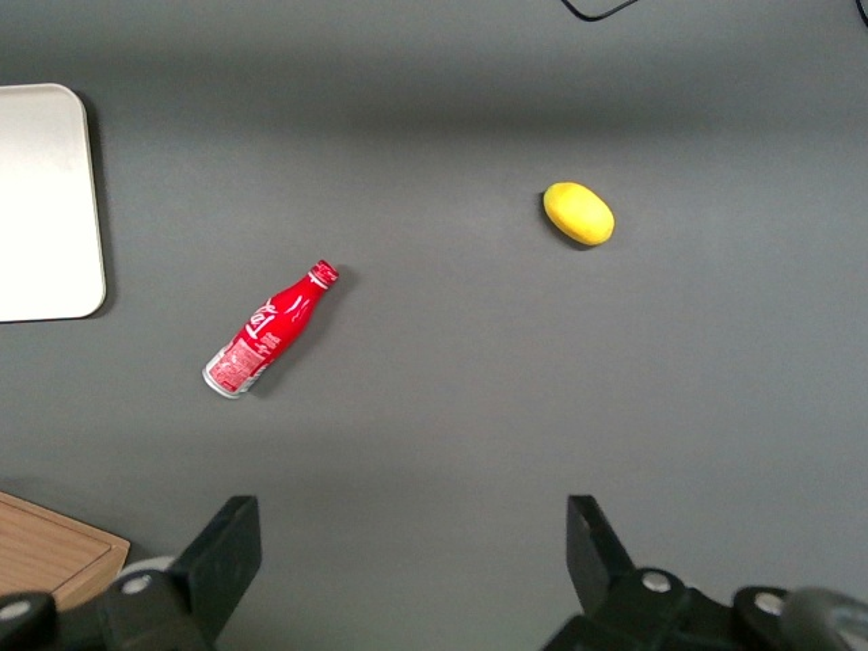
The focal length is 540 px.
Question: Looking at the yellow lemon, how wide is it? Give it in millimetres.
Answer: 49 mm.

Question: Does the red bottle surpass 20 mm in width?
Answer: Yes.

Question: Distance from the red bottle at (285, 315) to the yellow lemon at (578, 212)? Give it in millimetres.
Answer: 311 mm.

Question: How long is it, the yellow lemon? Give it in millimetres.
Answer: 77 mm.

